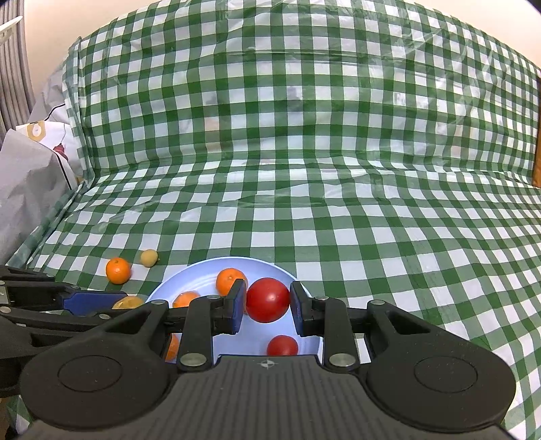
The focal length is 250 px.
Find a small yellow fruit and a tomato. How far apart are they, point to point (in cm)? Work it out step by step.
Small yellow fruit: at (149, 257), depth ≈ 33.0 cm
Tomato: at (267, 297), depth ≈ 13.1 cm
Gap across the image ≈ 16.9 cm
Depth gap = 33.0 − 13.1 = 19.9 cm
Distance = √(gap across the image² + depth gap²) = √(16.9² + 19.9²) = 26.1 cm
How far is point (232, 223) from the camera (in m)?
0.389
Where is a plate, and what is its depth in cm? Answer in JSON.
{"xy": [252, 339], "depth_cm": 24.7}
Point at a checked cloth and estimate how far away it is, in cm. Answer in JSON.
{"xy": [355, 146], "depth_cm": 53.0}
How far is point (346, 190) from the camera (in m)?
0.437
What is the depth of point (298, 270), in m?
0.319
